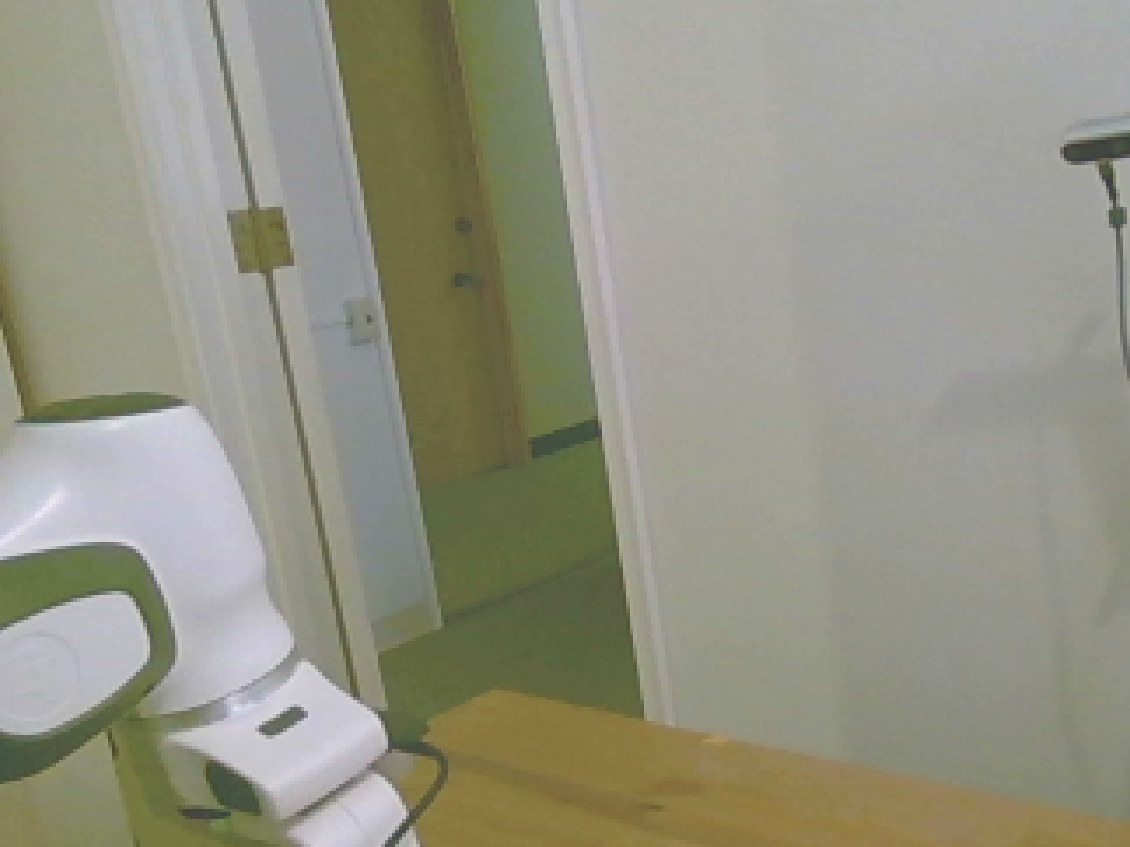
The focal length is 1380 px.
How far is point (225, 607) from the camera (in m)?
0.59
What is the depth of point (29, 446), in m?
0.56
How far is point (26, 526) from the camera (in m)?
0.53
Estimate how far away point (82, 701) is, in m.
0.53
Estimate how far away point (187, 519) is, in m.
0.58
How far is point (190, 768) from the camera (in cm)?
59.5
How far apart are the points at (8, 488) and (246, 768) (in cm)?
14.7
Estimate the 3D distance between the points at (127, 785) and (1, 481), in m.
0.21
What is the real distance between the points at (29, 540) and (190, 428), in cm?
8.3
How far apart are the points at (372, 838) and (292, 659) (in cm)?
9.2
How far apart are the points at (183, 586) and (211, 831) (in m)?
0.15
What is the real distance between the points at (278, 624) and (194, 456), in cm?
8.8
